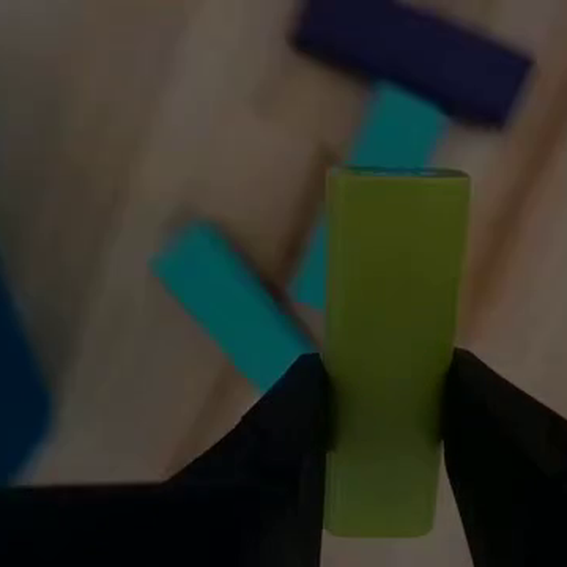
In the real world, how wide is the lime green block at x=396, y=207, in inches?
about 0.9 inches
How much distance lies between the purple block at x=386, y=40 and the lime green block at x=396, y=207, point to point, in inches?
about 3.9 inches
